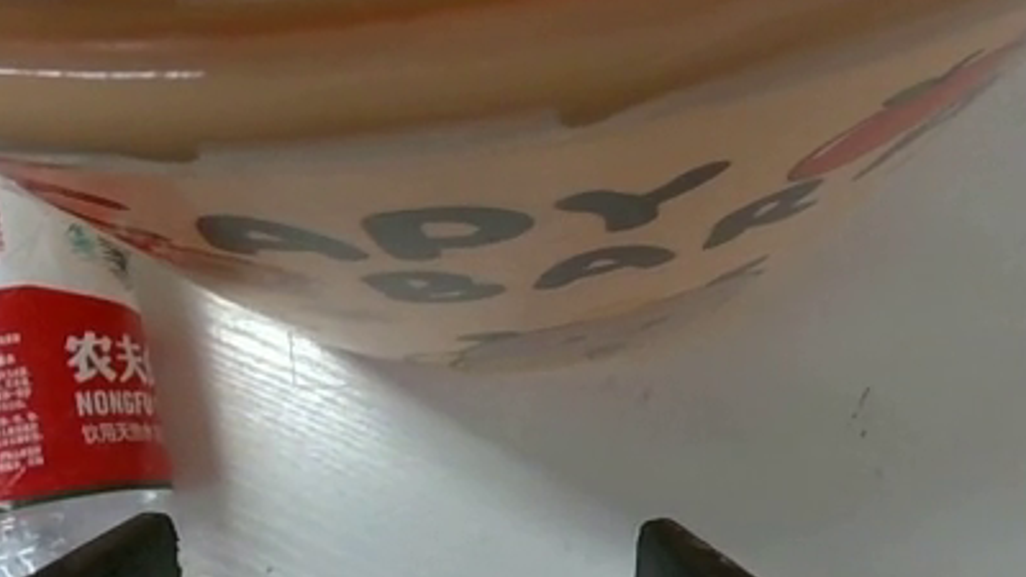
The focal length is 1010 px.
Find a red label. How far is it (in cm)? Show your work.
Pixel: (26, 380)
Edge pixels: (4, 291), (44, 497)
Size in pixels = √((44 − 4)² + (497 − 291)²) = 210 px
Real size ≈ 5.0 cm
Distance = focal length × real size / size in pixels = 1010 × 5.0 / 210 = 24.0 cm
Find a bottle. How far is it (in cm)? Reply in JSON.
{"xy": [16, 329], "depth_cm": 23.8}
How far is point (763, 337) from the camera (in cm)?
27.4
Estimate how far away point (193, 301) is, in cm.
29.5
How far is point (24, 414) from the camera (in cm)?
23.5
